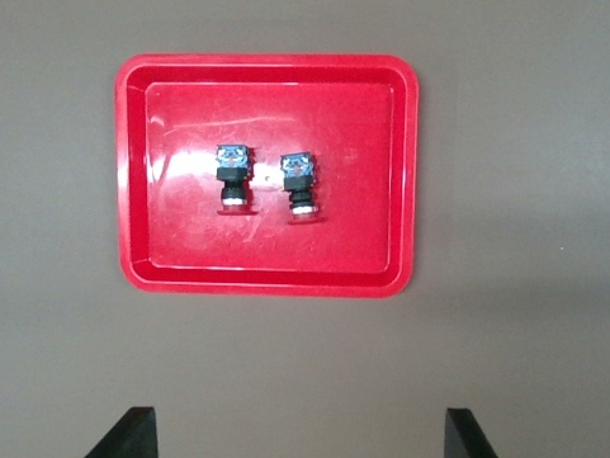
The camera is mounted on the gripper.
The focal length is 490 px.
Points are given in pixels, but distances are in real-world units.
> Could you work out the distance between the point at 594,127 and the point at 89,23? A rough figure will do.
587 millimetres
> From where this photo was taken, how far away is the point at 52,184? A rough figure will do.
605 millimetres
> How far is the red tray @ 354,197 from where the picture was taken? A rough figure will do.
570 millimetres
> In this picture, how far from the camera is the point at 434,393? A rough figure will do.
577 millimetres
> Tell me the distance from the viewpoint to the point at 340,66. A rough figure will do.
532 millimetres
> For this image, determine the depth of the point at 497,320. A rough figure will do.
564 millimetres
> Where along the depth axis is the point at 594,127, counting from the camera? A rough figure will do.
540 millimetres
